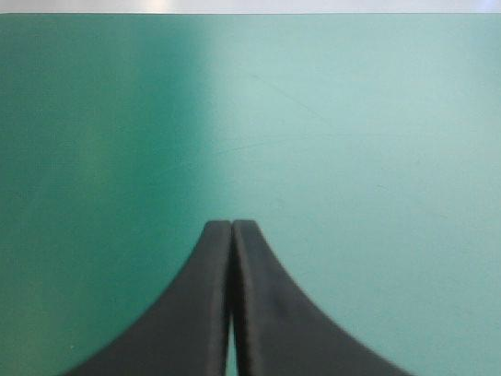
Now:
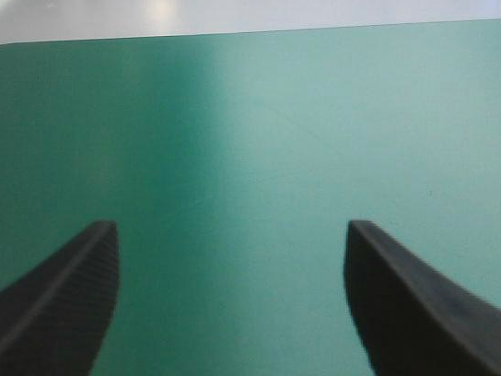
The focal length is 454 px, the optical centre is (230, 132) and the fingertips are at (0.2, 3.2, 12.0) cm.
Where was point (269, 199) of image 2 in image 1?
[258, 162]
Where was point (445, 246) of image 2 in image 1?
[430, 208]
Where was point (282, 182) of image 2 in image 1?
[272, 147]
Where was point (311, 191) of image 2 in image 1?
[300, 155]
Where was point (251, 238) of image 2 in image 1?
[238, 195]
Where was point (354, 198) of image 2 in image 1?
[342, 163]
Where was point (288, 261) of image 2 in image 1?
[274, 216]
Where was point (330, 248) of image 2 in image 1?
[317, 205]
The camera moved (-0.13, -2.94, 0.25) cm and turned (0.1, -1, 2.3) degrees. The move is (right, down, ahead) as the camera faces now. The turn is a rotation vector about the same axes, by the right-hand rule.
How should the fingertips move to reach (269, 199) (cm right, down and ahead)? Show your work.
Match in image 1: (258, 162)
Lens distortion: small
With the camera's turn undone = (258, 162) rotated by (-0.1, 1, -2.3) degrees = (267, 162)
Disparity in y = 162 − 199 = -37 px
Pixels from centre = 162 − 132 = 30 px
Depth = (focal length × move down − pixels from centre × move ahead) ÷ disparity = (454 × (-2.94) − 30 × 0.25) ÷ (-37) = (-1334.76 − 7.5) ÷ (-37) = -1342.26 ÷ (-37) = 36.3 cm
Right of the camera = (x − centre x) × depth ÷ focal length = (269 − 230) × 36.3 ÷ 454 = 3.1 cm
Down from the camera = (y − centre y) × depth ÷ focal length = (199 − 132) × 36.3 ÷ 454 = 5.4 cm
Offset = (right, down, depth) − fingertips = (3.1, 5.4, 36.3) − (0.2, 3.2, 12.0) = (2.9, 2.2, 24.3) cm
Between the fingers? no
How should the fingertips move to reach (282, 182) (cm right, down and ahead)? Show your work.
Match in image 1: (272, 147)
Lens distortion: small
With the camera's turn undone = (272, 147) rotated by (-0.1, 1, -2.3) degrees = (281, 146)
Disparity in y = 146 − 182 = -36 px
Pixels from centre = 146 − 132 = 14 px
Depth = (focal length × move down − pixels from centre × move ahead) ÷ disparity = (454 × (-2.94) − 14 × 0.25) ÷ (-36) = (-1334.76 − 3.5) ÷ (-36) = -1338.26 ÷ (-36) = 37.2 cm
Right of the camera = (x − centre x) × depth ÷ focal length = (282 − 230) × 37.2 ÷ 454 = 4.3 cm
Down from the camera = (y − centre y) × depth ÷ focal length = (182 − 132) × 37.2 ÷ 454 = 4.1 cm
Offset = (right, down, depth) − fingertips = (4.3, 4.1, 37.2) − (0.2, 3.2, 12.0) = (4.1, 0.9, 25.2) cm
Between the fingers? no
